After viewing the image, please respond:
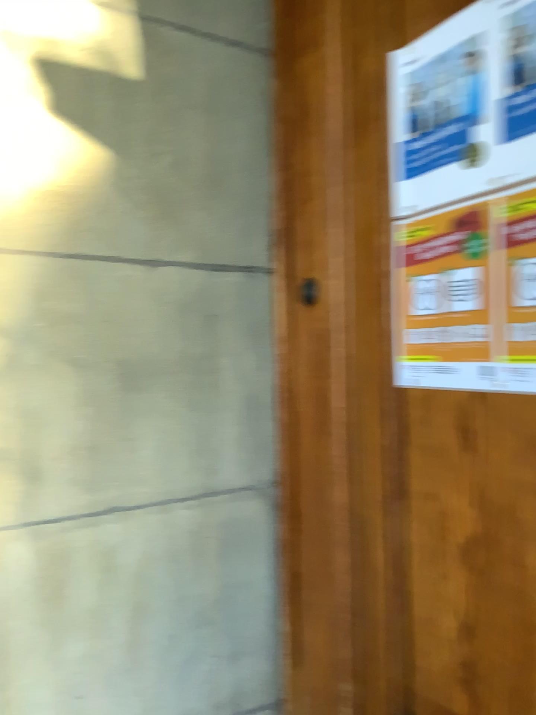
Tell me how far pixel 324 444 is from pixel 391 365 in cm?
31

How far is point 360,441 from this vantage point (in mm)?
1199

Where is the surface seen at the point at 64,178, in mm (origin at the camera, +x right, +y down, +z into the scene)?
(-391, -329, 1142)

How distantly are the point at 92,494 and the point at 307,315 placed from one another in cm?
59

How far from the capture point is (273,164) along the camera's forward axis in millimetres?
1405

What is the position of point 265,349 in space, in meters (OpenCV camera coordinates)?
(0.00, 0.00, 1.39)

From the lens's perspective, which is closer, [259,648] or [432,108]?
[432,108]

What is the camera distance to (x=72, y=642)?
1.14 m

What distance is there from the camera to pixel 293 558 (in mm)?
1389

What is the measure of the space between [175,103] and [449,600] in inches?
43.5

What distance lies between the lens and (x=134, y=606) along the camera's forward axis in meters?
1.21

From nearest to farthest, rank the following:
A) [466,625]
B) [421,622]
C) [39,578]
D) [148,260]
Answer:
[466,625]
[421,622]
[39,578]
[148,260]

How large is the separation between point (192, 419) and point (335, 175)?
604mm

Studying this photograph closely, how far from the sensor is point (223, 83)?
1330mm

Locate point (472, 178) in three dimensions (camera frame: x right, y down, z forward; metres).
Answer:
(0.32, -0.27, 0.94)

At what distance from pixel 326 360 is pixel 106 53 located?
771mm

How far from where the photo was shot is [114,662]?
1187 mm

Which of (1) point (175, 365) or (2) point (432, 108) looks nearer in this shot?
(2) point (432, 108)

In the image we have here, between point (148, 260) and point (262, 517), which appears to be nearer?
point (148, 260)

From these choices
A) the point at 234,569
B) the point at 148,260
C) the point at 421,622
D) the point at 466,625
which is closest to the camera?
the point at 466,625

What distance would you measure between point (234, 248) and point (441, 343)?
55cm

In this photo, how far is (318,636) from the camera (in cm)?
134

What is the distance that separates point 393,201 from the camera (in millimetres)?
1082
